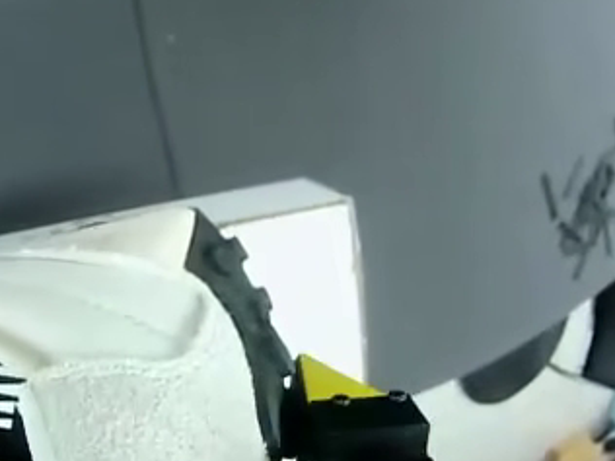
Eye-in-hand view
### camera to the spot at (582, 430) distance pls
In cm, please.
210.7

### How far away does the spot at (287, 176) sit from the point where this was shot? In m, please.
0.364

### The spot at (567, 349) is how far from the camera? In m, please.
1.253

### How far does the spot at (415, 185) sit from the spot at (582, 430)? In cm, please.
286.7

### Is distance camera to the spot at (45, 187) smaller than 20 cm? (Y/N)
N

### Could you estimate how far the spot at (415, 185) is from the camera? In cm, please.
40.7

